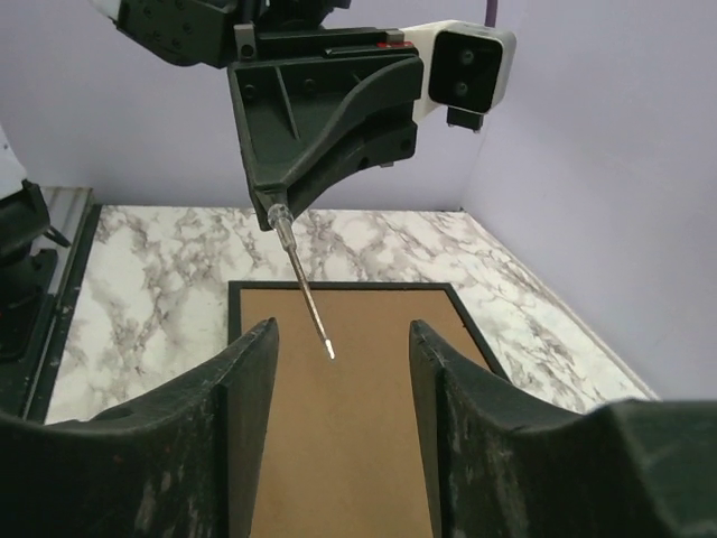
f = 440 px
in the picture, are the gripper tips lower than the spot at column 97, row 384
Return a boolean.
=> False
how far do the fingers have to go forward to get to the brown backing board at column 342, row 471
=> 1.6 inches
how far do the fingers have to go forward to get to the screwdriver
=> 1.8 inches
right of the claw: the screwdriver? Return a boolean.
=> False
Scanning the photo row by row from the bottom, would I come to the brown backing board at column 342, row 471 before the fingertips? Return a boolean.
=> True
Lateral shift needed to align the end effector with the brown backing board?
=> 0.5 inches to the left
